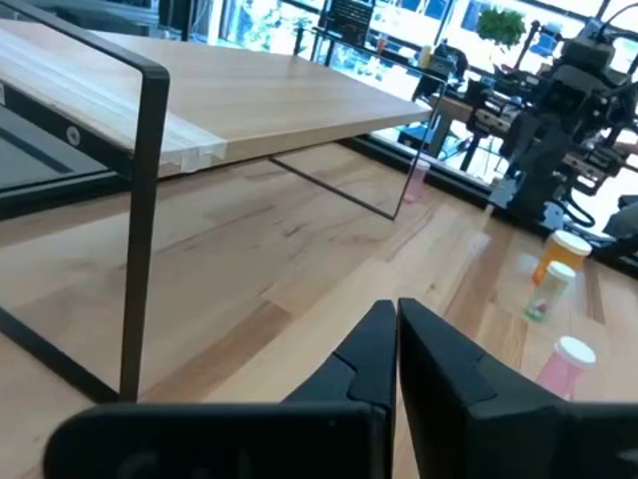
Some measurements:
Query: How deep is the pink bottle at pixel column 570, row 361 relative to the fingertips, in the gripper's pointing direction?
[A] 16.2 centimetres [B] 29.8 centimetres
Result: A
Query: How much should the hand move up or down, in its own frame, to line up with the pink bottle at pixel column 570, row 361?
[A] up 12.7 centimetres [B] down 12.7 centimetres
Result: B
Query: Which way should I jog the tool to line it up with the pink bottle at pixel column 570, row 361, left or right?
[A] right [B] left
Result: A
